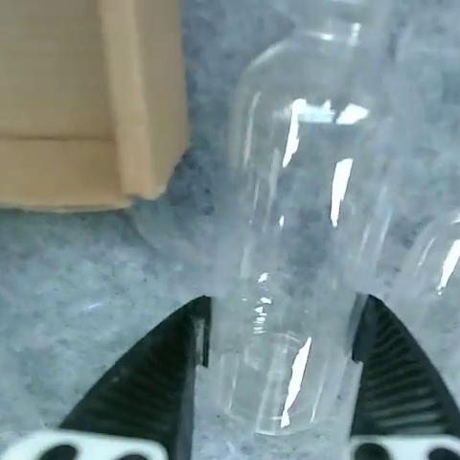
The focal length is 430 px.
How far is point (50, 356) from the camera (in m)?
0.16
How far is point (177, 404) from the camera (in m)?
0.09
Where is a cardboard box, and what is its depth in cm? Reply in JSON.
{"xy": [75, 110], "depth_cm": 11.6}
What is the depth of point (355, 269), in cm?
13.2
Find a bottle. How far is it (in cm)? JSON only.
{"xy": [308, 208], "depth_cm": 12.4}
